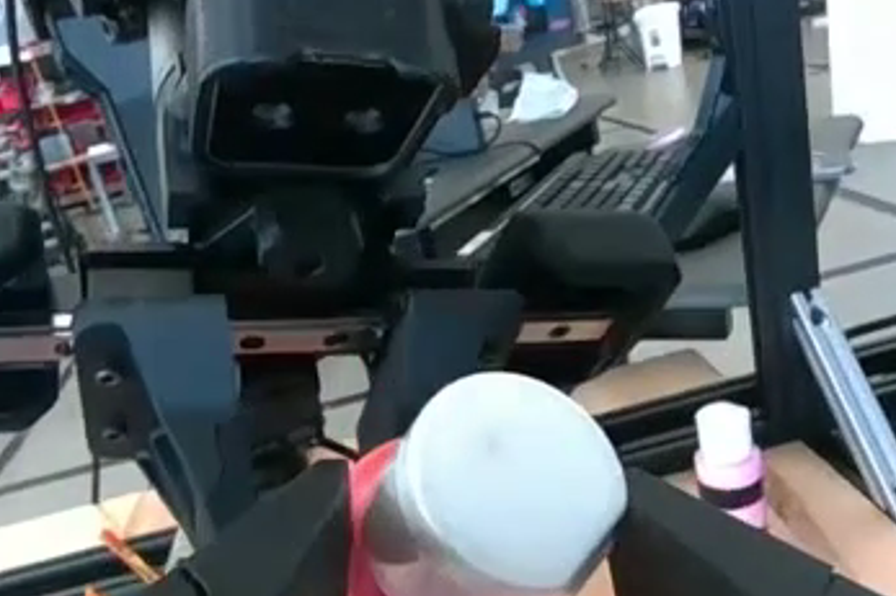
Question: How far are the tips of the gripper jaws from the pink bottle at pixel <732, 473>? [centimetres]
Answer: 36.1 centimetres

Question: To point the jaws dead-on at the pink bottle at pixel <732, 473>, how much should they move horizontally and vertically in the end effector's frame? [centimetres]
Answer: right: 15.9 centimetres; down: 15.0 centimetres

